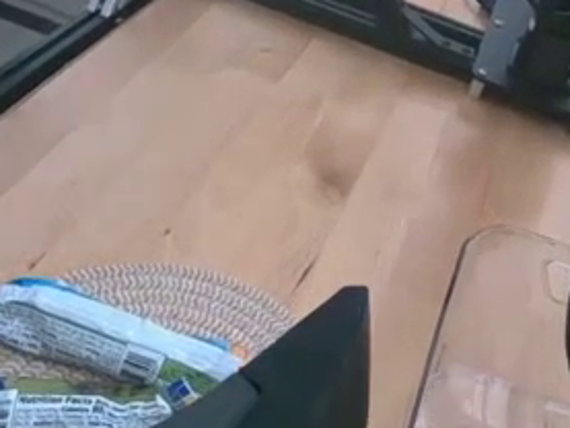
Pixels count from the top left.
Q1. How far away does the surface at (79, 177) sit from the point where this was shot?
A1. 17.8 in

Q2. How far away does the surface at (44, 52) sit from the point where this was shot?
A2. 21.3 in

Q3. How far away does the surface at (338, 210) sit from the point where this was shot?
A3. 18.2 in

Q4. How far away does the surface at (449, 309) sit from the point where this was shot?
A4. 16.2 in

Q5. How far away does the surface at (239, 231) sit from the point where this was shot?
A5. 17.2 in

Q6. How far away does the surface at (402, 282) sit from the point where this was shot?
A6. 16.6 in

